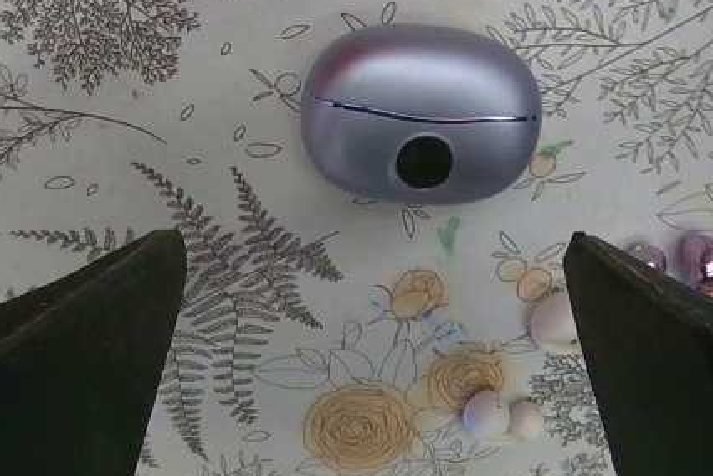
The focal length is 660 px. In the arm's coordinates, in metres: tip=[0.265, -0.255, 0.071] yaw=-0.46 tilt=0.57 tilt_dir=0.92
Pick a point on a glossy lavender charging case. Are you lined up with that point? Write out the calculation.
Glossy lavender charging case: at (419, 113)
Going straight down, the gripper lands at: (365, 205)
Error right in the image ≈ 0.014 m
Error up in the image ≈ 0.027 m
Image right, in the arm's axes = (cos(yaw), sin(yaw)) = (cos(-0.46), sin(-0.46)) = (0.896, -0.444)
Image up, in the arm's axes = (-sin(yaw), cos(yaw)) = (0.444, 0.896)
Move = error right × image right + error up × image up = 0.014 × (0.896, -0.444) + 0.027 × (0.444, 0.896) = (0.025, 0.018) m
Target = tip + move = (0.265, -0.255) + (0.025, 0.018) = (0.290, -0.237) m
Distance to move = √(0.025² + 0.018²) = 0.031 m
Lined up (within 0.02 m)? 0.031 ≥ 0.02, so no
